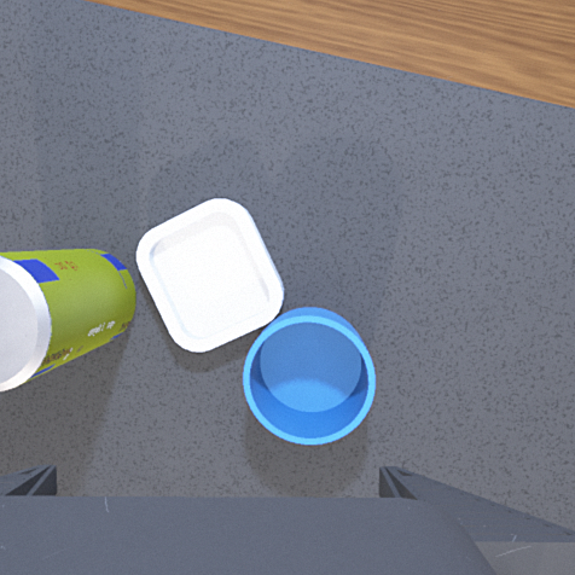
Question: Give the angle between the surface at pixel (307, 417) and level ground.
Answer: 86°

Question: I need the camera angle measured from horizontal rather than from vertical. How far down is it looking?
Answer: 83°

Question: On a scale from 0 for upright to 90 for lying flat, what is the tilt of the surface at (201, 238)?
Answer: 90°

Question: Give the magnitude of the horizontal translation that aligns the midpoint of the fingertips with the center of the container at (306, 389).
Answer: 25 millimeters

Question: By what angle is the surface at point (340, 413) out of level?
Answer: 88°

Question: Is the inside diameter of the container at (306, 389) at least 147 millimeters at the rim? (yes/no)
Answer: no

